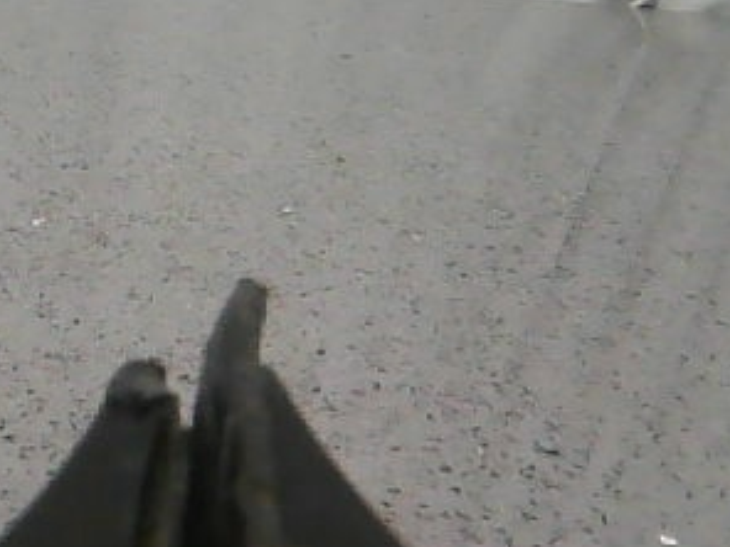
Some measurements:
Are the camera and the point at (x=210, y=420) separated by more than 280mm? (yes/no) No.
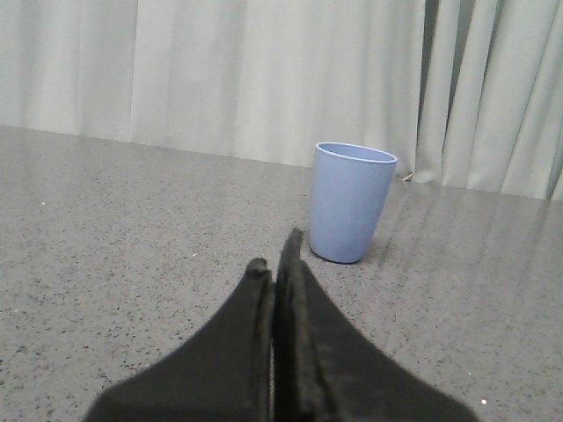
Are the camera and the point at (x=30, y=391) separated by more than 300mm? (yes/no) No.
